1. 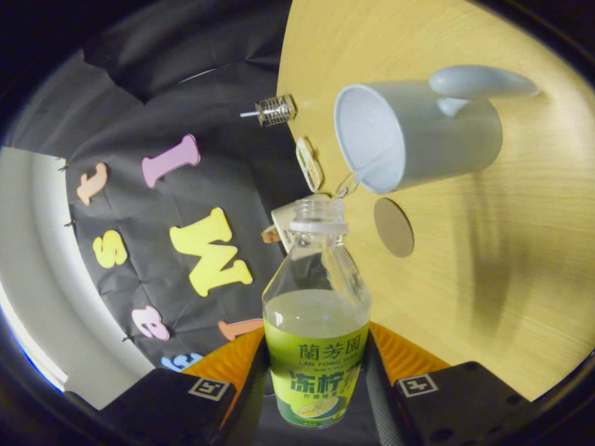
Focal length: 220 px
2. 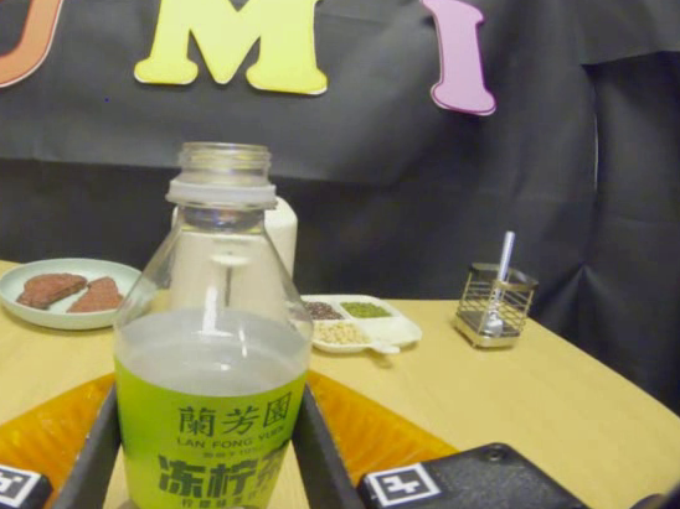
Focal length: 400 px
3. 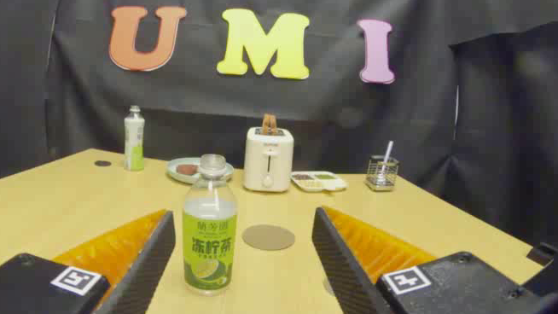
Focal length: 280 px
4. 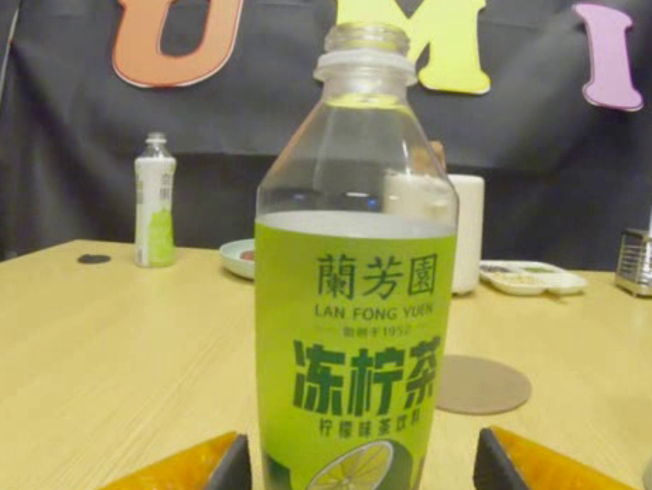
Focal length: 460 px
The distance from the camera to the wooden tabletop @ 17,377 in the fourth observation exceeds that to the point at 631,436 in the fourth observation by 4.6 centimeters.
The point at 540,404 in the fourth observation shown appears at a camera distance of 26.9 centimeters.
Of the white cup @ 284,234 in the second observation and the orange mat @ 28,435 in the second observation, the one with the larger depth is the white cup.
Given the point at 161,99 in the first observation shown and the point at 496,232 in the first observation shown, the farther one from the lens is the point at 161,99 in the first observation shown.
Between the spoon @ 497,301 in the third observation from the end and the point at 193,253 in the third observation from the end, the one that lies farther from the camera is the spoon @ 497,301 in the third observation from the end.
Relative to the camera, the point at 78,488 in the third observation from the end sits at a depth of 6.4 centimeters.
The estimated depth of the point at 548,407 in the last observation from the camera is 26.3 centimeters.
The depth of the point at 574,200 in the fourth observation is 81.5 centimeters.
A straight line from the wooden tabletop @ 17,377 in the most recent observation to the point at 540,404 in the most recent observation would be 37.0 centimeters long.
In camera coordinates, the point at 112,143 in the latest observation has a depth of 82.9 centimeters.
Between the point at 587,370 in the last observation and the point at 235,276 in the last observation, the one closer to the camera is the point at 587,370 in the last observation.
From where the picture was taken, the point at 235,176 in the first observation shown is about 81.2 centimeters away.
